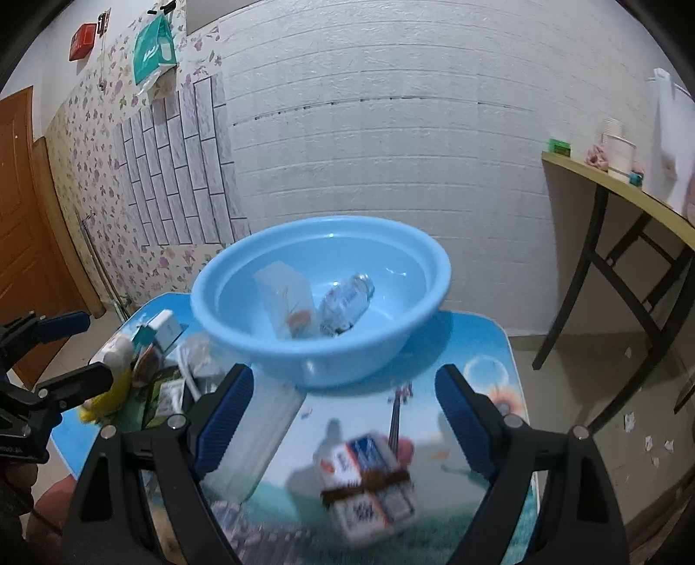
Question: Is the gap between the camera and the strapped white-and-blue carton located at (369, 486) smaller than 6 cm? (yes/no)
Answer: no

Question: Calculate the distance from the blue basin located at (243, 323) to the strapped white-and-blue carton located at (369, 486). Report lengths in cm.
Answer: 21.4 cm

Question: Which is closest to the camera between pixel (533, 381) and the blue basin located at (243, 323)?
Answer: the blue basin located at (243, 323)

Question: How far away does pixel (429, 137) sit from the point where this was shot, in cm?
Answer: 55.9 cm

Question: Which of pixel (482, 488) and pixel (565, 304) is the camera farther from?
Answer: pixel (565, 304)

Question: Compute the depth of pixel (356, 460) in camera coordinates. Report lengths in cm.
Answer: 15.3 cm

Question: Give me the range from the camera to pixel (389, 297). Report lengths in cm.
Answer: 31.9 cm

